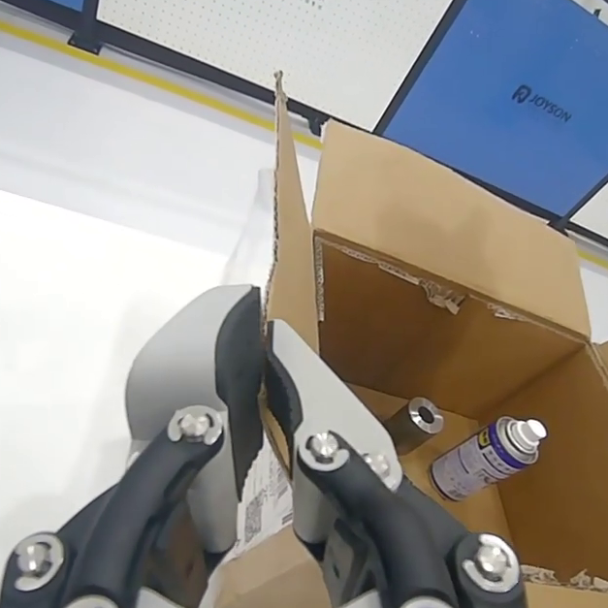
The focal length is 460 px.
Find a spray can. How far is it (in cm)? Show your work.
Pixel: (505, 447)
Opposite edges: (438, 489), (542, 424)
Size in the image = √((542 − 438)² + (489 − 424)²) = 123 px
Real size ≈ 10.5 cm
Distance from the camera = focal length × real size / size in the image = 460 × 10.5 / 123 = 39.3 cm
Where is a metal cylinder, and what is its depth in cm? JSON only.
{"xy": [419, 419], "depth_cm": 39.9}
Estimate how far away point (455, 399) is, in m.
0.493
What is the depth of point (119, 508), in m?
0.074
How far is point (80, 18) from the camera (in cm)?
204.4
